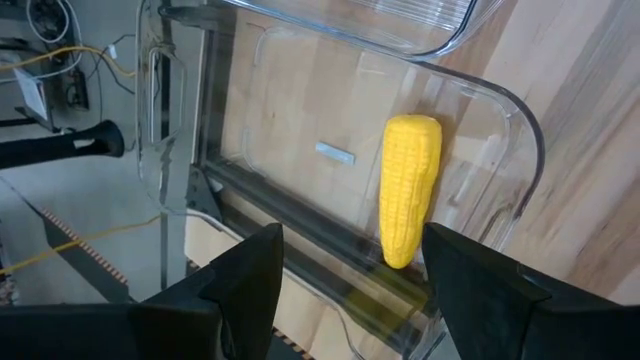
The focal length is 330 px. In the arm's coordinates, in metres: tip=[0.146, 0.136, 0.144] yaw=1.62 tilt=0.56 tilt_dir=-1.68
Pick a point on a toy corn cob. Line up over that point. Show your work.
Toy corn cob: pixel (409, 187)
Where the gripper would land: (450, 160)
Error right in the image ≈ -0.021 m
Error up in the image ≈ -0.017 m
Image right, in the arm's axes = (cos(yaw), sin(yaw)) = (cos(1.62), sin(1.62)) = (-0.049, 0.999)
Image up, in the arm's axes = (-sin(yaw), cos(yaw)) = (-0.999, -0.049)
Move = error right * image right + error up * image up = -0.021 * (-0.049, 0.999) + (-0.017) * (-0.999, -0.049) = (0.018, -0.020) m
New position = tip + move = (0.146, 0.136) + (0.018, -0.020) = (0.164, 0.116) m
Distance to move = sqrt(0.018^2 + (-0.020)^2) = 0.027 m
Lined up to begin with (within 0.02 m)? 0.027 >= 0.02, so no
